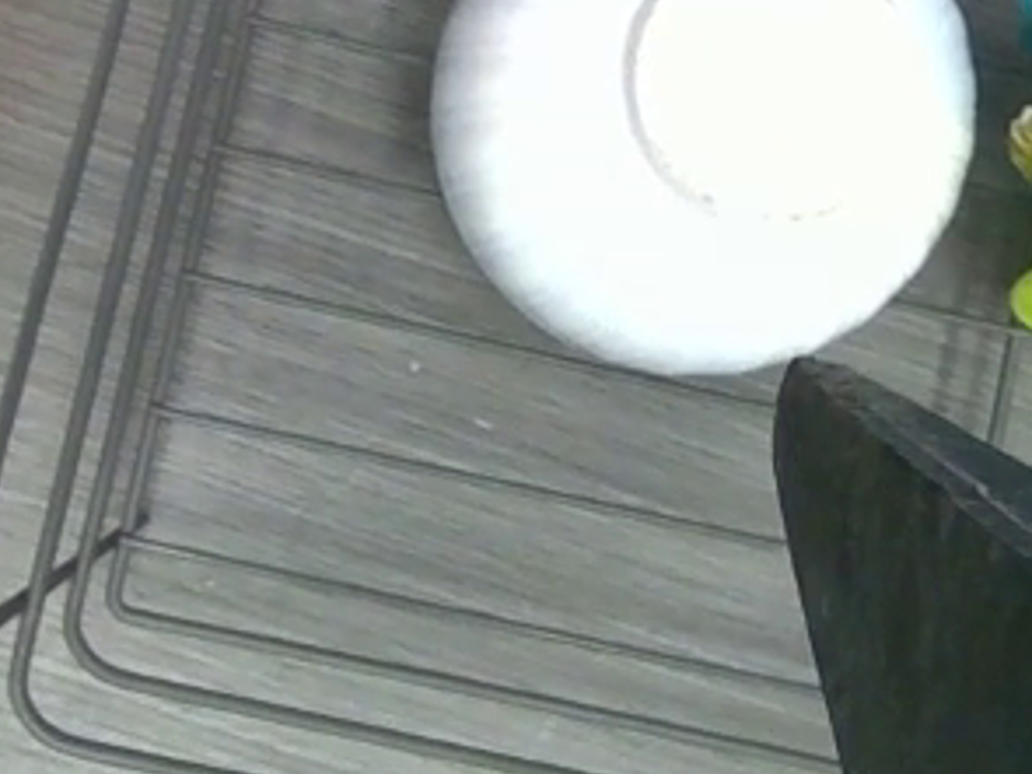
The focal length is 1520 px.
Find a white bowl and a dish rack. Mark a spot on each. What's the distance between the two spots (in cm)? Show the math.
White bowl: at (708, 54), depth: about 27.9 cm
Dish rack: at (379, 681), depth: about 36.0 cm
Gap across the image: about 15.3 cm
Depth gap = 36.0 - 27.9 = 8.1 cm
Total distance = sqrt(gap across the image^2 + depth gap^2) = sqrt(15.3^2 + 8.1^2) = 17.3 cm
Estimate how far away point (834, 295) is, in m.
0.304
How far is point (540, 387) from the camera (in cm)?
36.6
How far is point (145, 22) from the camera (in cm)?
36.7
